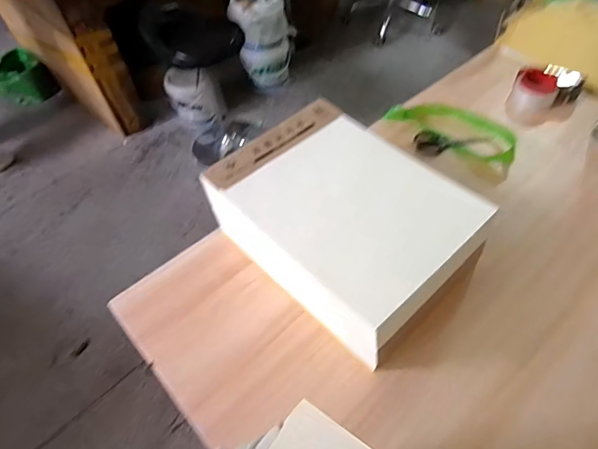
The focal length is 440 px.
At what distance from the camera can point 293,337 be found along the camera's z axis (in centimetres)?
67.6

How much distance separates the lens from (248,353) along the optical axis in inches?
26.58

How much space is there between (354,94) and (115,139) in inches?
46.20

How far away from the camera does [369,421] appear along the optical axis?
58.9 cm

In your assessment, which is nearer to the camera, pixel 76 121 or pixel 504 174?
pixel 504 174

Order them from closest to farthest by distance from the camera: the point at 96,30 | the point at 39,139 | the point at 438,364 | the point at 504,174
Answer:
the point at 438,364 < the point at 504,174 < the point at 96,30 < the point at 39,139

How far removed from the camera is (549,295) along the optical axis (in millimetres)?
689

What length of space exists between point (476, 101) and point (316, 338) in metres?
0.649

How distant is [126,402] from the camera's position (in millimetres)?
1452

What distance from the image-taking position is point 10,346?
1616 millimetres

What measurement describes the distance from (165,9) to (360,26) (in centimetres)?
123.7

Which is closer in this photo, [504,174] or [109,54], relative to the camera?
[504,174]

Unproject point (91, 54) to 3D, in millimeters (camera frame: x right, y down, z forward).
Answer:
(-857, -707, 1914)

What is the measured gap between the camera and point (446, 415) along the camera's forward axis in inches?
22.48

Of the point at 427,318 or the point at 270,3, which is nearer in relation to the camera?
the point at 427,318

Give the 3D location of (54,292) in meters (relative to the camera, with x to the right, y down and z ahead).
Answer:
(-0.911, 0.256, 1.736)

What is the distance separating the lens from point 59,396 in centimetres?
148.2

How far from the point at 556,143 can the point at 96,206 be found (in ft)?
5.791

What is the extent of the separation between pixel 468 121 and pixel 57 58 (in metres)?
2.137

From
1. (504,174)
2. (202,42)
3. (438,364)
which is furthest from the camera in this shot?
(202,42)

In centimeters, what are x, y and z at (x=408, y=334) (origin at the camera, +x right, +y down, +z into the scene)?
(16.4, 16.4, 64.9)

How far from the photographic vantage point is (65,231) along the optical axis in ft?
6.293

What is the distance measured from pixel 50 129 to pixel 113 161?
1.586ft
